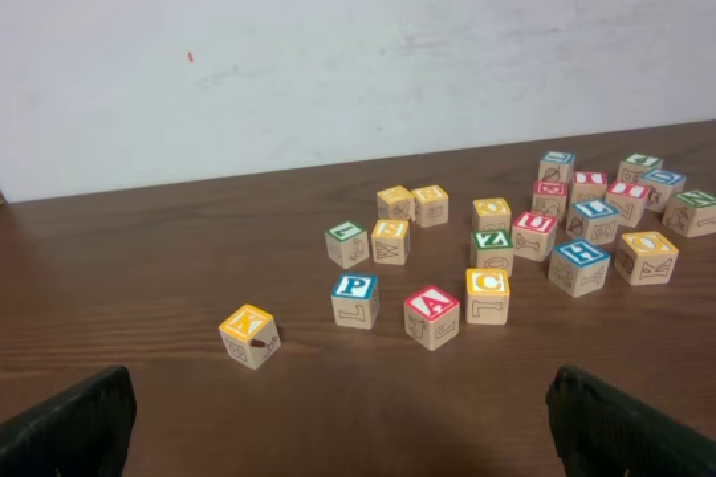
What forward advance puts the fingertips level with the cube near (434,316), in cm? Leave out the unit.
17.2
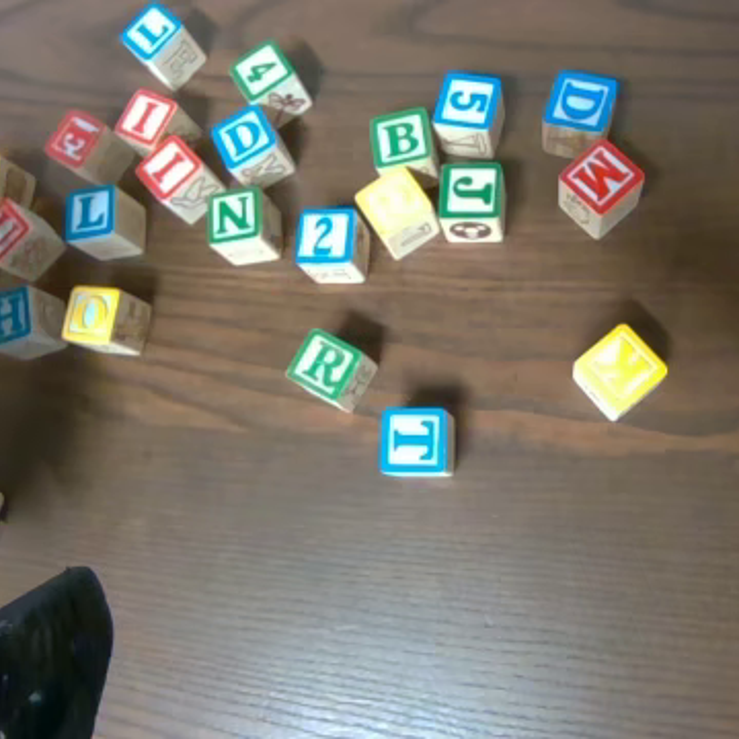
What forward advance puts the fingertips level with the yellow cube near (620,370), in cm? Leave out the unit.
19.9
